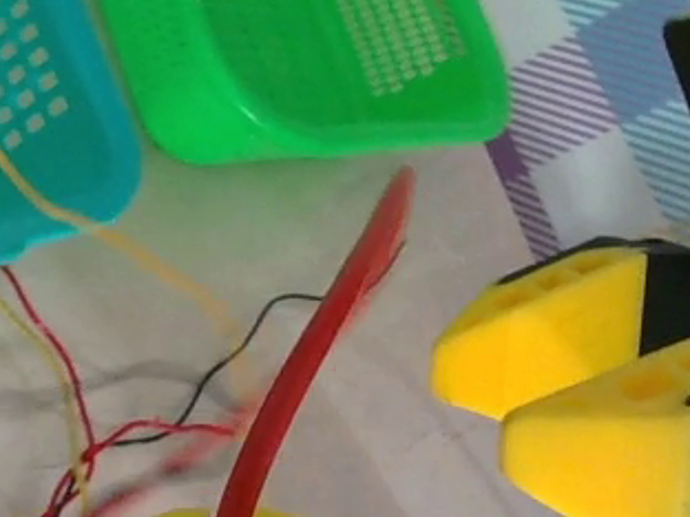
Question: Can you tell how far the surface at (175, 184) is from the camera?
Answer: 18.3 inches

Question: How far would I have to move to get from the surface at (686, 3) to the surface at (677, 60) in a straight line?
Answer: 20.5 inches

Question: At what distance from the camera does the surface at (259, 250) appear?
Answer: 19.4 inches

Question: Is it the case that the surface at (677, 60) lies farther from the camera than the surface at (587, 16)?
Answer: no

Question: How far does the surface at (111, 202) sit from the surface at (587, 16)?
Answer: 22.0 inches

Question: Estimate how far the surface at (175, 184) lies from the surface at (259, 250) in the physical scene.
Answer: 2.5 inches

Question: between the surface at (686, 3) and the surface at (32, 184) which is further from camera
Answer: the surface at (686, 3)

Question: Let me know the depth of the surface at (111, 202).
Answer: 11.6 inches

